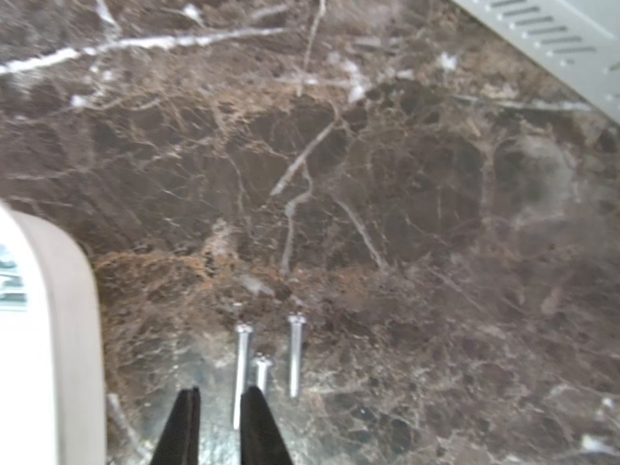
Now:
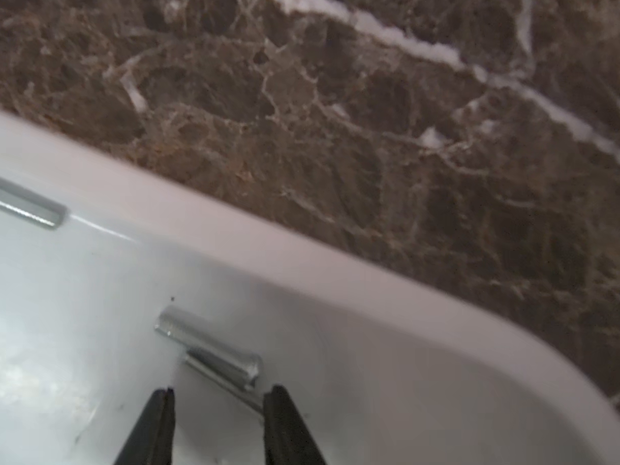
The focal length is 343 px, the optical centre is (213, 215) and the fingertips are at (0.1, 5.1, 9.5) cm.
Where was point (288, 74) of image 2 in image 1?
out of view
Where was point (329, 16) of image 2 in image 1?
out of view
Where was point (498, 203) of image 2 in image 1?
[135, 112]
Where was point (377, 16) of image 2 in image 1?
[20, 59]
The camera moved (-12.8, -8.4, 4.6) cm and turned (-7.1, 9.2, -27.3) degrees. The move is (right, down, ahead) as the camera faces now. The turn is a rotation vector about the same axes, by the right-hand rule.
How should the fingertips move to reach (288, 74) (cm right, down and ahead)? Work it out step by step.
Same point in image 1: out of view, so can't triangulate
Estimated depth: about 10.5 cm
Right of the camera: about 2.3 cm
Down from the camera: about -4.0 cm
Offset = (right, down, depth) - fingertips = (2.3, -4.0, 10.5) - (0.1, 5.1, 9.5) = (2.2, -9.1, 1.0) cm
Between the fingers? no
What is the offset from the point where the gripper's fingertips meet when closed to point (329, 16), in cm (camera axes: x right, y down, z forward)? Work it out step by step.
Same point in image 1: out of view, so can't triangulate
Estimated depth: about 10.6 cm
Right of the camera: about 3.6 cm
Down from the camera: about -5.7 cm
Offset = (right, down, depth) - fingertips = (3.6, -5.7, 10.6) - (0.1, 5.1, 9.5) = (3.5, -10.8, 1.1) cm
Between the fingers? no
